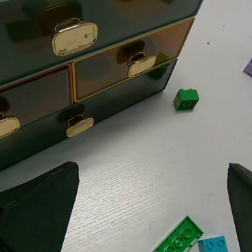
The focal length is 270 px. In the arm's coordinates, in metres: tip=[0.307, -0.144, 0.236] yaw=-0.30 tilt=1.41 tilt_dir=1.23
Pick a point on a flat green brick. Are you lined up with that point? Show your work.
Flat green brick: pixel (178, 242)
Going straight down, the gripper lands at: (111, 238)
Offset right in the image: about 0.086 m
Offset up in the image: about -0.003 m
Image right, in the arm's axes = (cos(yaw), sin(yaw)) = (cos(-0.30), sin(-0.30)) = (0.955, -0.296)
Image up, in the arm's axes = (-sin(yaw), cos(yaw)) = (0.296, 0.955)
Move = offset right * image right + offset up * image up = 0.086 * (0.955, -0.296) + (-0.003) * (0.296, 0.955) = (0.081, -0.028) m
Goal = tip + move = (0.307, -0.144) + (0.081, -0.028) = (0.388, -0.172) m
Distance to move = sqrt(0.081^2 + (-0.028)^2) = 0.086 m
Lined up (within 0.02 m)? 0.086 >= 0.02, so no
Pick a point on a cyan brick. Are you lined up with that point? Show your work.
Cyan brick: pixel (214, 250)
Going straight down, the gripper lands at: (111, 238)
Offset right in the image: about 0.131 m
Offset up in the image: about -0.013 m
Image right, in the arm's axes = (cos(yaw), sin(yaw)) = (cos(-0.30), sin(-0.30)) = (0.955, -0.296)
Image up, in the arm's axes = (-sin(yaw), cos(yaw)) = (0.296, 0.955)
Move = offset right * image right + offset up * image up = 0.131 * (0.955, -0.296) + (-0.013) * (0.296, 0.955) = (0.121, -0.051) m
Goal = tip + move = (0.307, -0.144) + (0.121, -0.051) = (0.428, -0.195) m
Distance to move = sqrt(0.121^2 + (-0.051)^2) = 0.131 m
Lined up (within 0.02 m)? 0.131 >= 0.02, so no
